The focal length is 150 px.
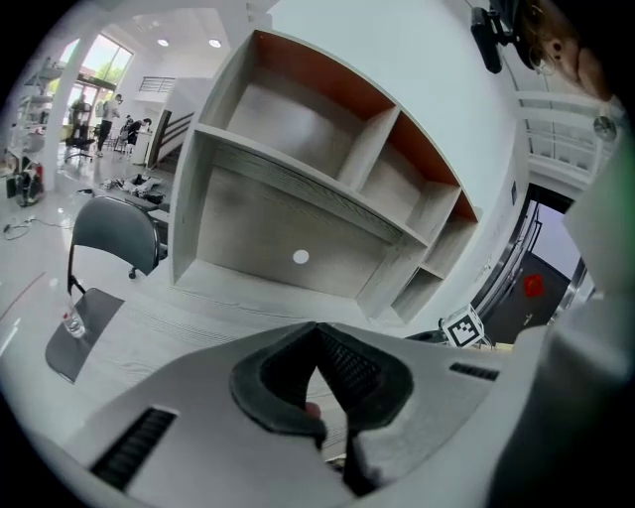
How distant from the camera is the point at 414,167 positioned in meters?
0.399

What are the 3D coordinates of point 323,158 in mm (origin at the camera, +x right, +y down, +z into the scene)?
(20, -243, 347)

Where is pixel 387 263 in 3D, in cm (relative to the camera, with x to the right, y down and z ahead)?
(26.4, 4.1, 52.3)

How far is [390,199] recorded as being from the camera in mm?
440

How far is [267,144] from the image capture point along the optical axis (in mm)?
302

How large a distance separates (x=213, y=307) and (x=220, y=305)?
1.7cm

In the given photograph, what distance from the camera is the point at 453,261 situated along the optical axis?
19.43 inches

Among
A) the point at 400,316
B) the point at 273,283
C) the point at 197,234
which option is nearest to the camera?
the point at 197,234

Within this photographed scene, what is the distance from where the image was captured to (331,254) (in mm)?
488

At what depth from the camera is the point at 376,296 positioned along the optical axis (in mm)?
524

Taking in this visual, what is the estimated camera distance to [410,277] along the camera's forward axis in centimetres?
42.8

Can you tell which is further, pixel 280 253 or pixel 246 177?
pixel 280 253

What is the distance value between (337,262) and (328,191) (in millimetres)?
240

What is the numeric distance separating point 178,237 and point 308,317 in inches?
14.90

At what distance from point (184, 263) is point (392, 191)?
62.9 cm

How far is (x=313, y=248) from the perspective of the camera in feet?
1.515

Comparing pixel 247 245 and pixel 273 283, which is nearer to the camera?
pixel 247 245

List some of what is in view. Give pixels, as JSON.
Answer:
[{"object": "chair", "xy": [100, 238]}]
